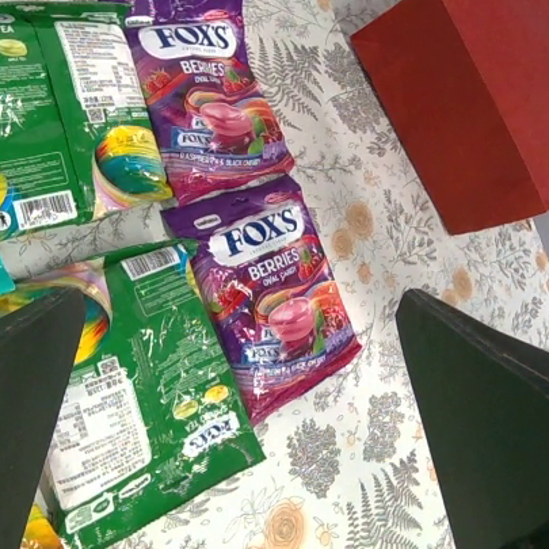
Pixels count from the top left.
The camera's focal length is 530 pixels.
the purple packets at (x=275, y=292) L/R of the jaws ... right
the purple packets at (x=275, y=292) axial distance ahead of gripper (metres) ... 0.149
